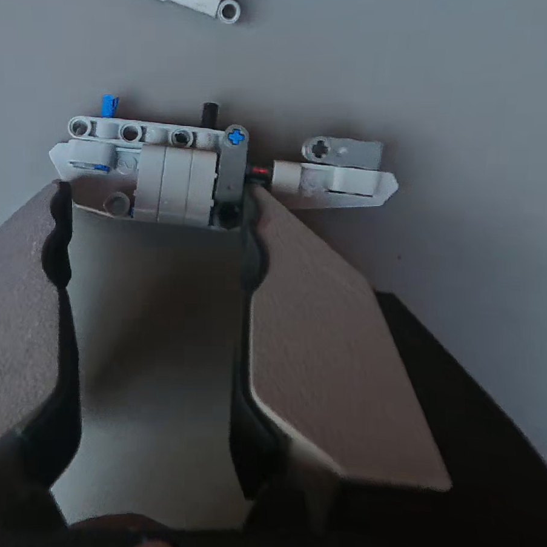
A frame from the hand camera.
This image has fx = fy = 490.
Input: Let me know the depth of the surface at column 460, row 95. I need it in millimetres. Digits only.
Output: 190
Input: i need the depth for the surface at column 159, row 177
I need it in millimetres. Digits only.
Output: 138
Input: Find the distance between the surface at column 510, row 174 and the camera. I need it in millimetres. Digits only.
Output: 189
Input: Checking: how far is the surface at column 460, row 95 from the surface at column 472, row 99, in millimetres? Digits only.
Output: 4
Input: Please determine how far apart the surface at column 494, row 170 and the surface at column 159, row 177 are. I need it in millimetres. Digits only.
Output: 117
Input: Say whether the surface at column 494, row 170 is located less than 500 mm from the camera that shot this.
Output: yes
